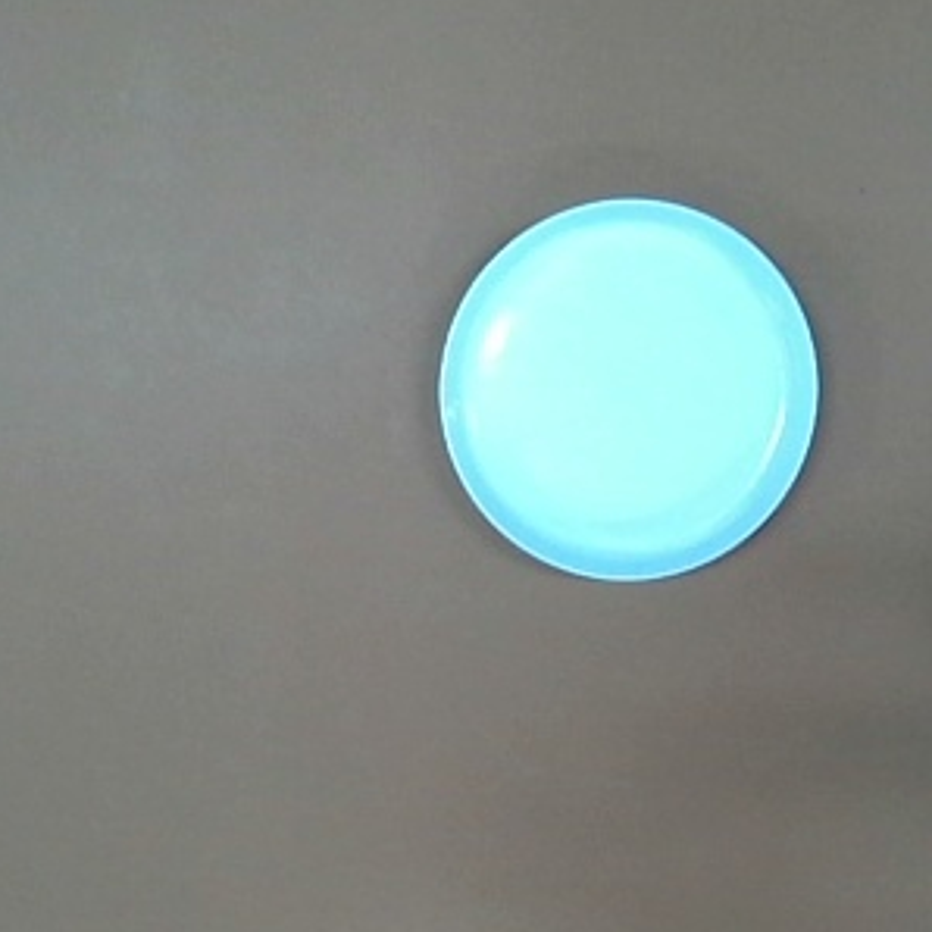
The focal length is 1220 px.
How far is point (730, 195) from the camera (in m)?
0.599
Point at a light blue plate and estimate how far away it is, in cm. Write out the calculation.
Location: (630, 392)
Edge pixels: (628, 201), (628, 580)
Apparent span = 580 - 201 = 379 px
Real span ≈ 18.5 cm
Depth = focal length * real span / apparent span = 1220 * 18.5 / 379 = 59.6 cm
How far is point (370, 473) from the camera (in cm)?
62.7
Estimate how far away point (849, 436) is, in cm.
61.6
